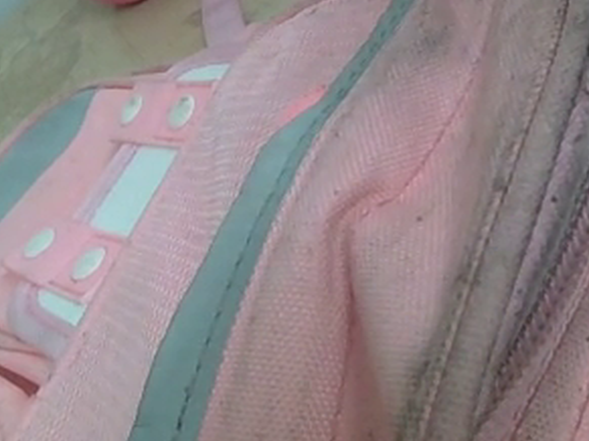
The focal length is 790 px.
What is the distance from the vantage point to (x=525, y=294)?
83 mm

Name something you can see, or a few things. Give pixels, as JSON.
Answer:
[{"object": "grey band", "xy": [213, 322]}]

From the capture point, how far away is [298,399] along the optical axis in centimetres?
10.6

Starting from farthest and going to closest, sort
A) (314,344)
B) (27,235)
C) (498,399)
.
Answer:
(27,235)
(314,344)
(498,399)

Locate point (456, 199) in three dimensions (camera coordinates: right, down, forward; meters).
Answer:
(0.021, -0.003, 0.099)

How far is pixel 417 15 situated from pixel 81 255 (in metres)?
0.15

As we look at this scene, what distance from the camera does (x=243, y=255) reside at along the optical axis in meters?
0.12

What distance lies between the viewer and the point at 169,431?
0.384 feet

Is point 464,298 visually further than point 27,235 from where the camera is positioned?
No

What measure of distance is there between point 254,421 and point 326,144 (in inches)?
1.68

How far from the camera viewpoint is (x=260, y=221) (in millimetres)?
125

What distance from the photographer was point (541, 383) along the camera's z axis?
8.8 cm

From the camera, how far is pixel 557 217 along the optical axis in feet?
0.29

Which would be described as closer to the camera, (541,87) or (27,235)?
(541,87)

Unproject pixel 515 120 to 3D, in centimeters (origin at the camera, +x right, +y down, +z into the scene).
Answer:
(2.8, -1.3, 9.6)

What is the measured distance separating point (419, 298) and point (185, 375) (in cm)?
4.3

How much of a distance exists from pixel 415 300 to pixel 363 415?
17mm

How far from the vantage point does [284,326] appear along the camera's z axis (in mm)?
110
